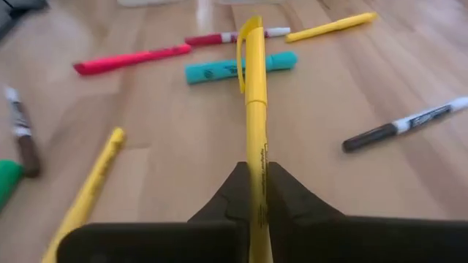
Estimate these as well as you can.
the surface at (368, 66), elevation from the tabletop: 0 inches
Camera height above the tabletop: 6 inches
